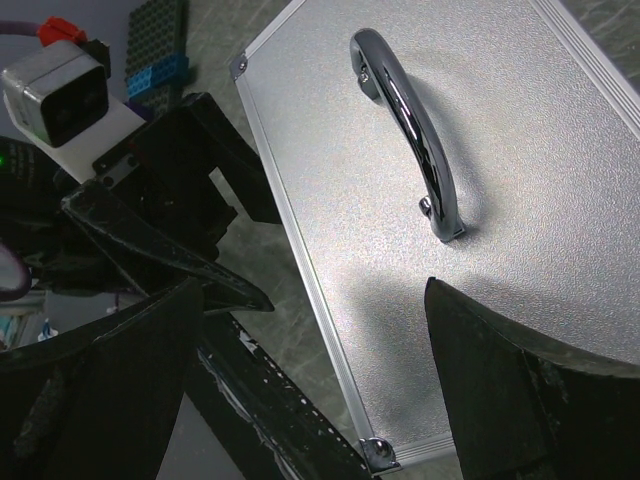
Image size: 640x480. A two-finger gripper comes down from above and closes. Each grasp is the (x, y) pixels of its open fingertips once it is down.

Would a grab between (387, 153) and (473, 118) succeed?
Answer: Yes

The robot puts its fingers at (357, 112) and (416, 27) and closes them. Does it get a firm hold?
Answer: Yes

